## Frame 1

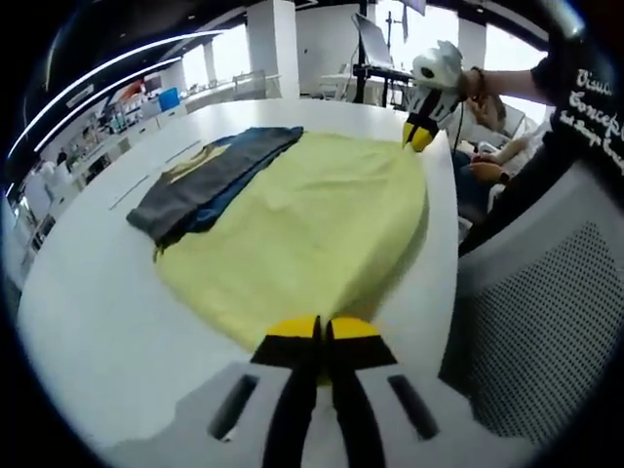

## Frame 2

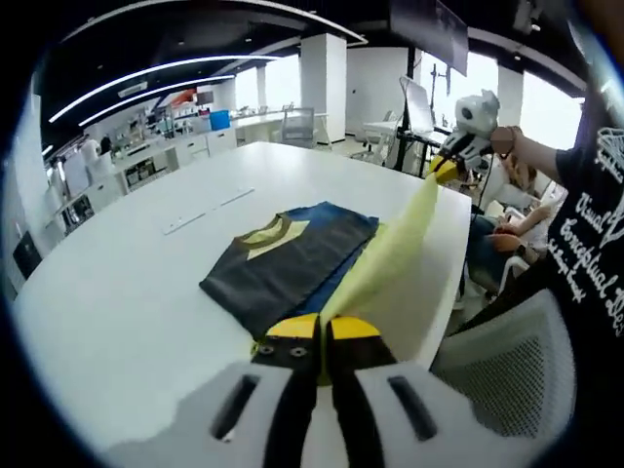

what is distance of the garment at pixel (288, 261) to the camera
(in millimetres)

Roughly 343 mm.

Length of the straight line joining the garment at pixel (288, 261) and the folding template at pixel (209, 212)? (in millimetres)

Roughly 299 mm.

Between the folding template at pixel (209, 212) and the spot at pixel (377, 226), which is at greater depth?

The folding template at pixel (209, 212).

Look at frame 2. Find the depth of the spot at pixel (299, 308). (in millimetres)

Roughly 269 mm.

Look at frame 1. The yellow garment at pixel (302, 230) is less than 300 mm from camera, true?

Yes.

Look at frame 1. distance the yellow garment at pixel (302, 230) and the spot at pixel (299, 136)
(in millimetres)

Roughly 242 mm.

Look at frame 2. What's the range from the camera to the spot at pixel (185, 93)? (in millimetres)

Roughly 4163 mm.

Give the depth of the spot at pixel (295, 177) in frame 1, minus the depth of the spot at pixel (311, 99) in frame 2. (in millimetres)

-3460 mm.

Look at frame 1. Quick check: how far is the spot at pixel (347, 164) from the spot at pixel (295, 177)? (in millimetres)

Roughly 81 mm.

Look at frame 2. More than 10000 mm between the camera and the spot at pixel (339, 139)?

No.

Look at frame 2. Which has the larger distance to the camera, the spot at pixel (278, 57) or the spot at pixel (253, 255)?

The spot at pixel (278, 57).

